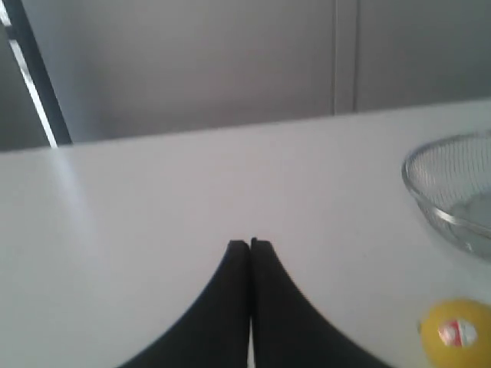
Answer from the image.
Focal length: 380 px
Distance from the fingertips to the lemon: 0.21 m.
